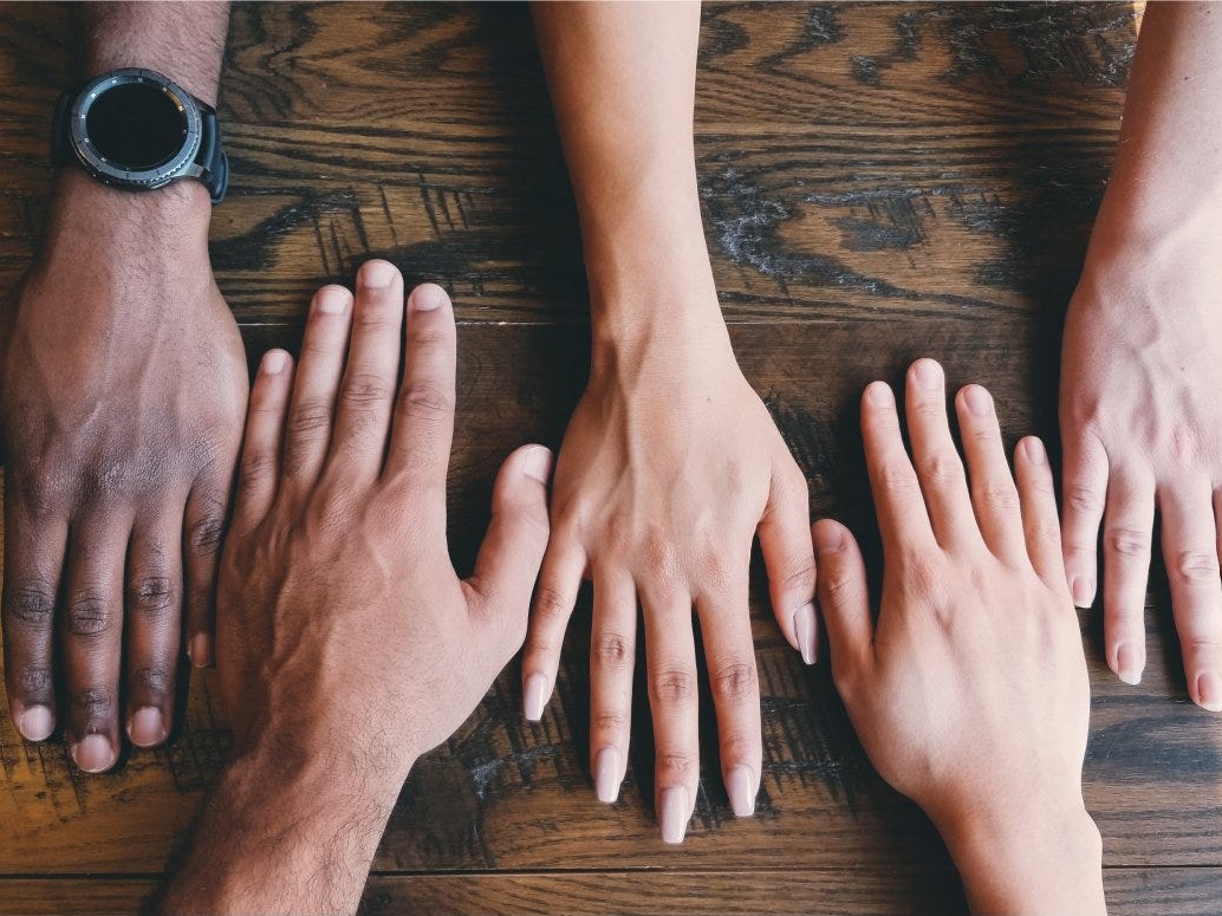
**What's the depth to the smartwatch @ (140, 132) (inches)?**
~15.7 inches

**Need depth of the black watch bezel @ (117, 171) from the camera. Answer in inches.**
~15.3 inches

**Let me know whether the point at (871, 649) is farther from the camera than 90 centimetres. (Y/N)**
N

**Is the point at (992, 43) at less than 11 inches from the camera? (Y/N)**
N

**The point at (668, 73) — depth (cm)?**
~39.2 centimetres

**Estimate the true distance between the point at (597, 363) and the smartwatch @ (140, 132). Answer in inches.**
~7.1 inches

